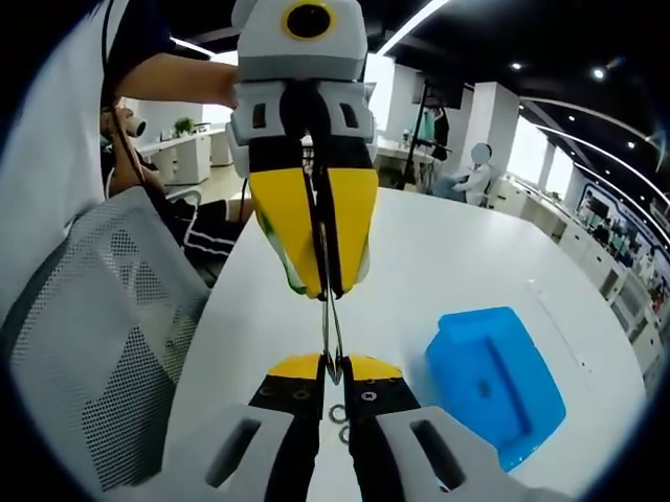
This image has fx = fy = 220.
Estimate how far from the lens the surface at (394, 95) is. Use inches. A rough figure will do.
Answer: 125 inches
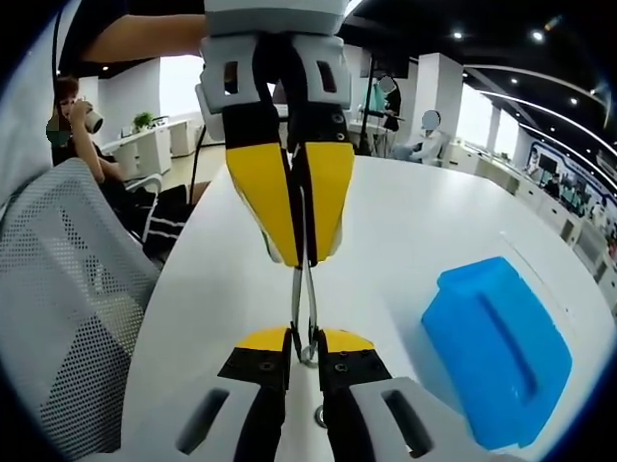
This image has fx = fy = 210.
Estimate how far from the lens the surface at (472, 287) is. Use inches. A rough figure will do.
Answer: 7 inches
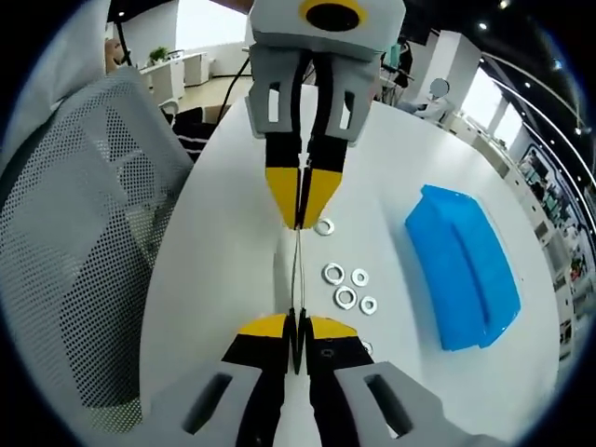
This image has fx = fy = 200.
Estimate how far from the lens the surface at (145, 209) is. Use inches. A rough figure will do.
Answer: 6 inches
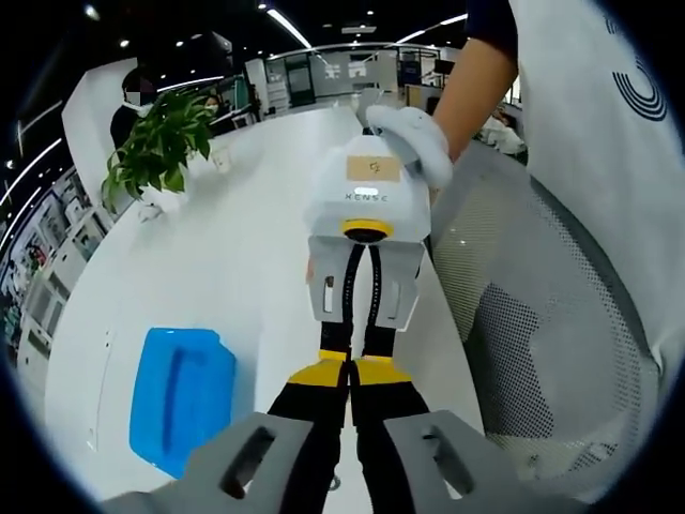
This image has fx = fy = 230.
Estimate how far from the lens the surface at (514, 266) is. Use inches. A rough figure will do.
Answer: 8 inches
